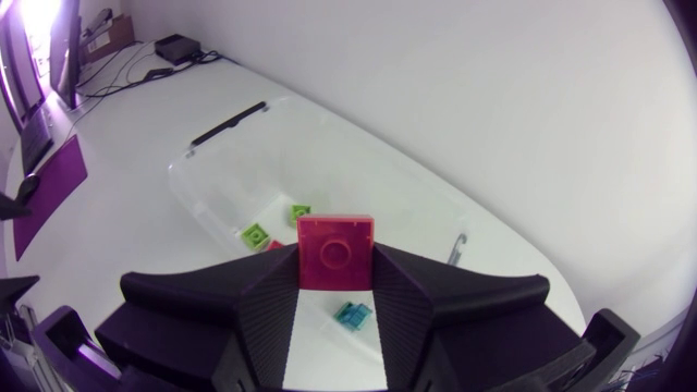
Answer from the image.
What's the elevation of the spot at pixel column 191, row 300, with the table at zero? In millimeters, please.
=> 311 millimetres
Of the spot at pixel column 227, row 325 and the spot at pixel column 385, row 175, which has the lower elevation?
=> The spot at pixel column 385, row 175
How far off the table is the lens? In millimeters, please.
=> 356 millimetres
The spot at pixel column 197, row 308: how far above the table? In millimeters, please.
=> 310 millimetres
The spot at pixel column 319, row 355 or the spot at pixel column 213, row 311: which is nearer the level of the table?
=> The spot at pixel column 319, row 355
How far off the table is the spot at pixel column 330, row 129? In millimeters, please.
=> 169 millimetres
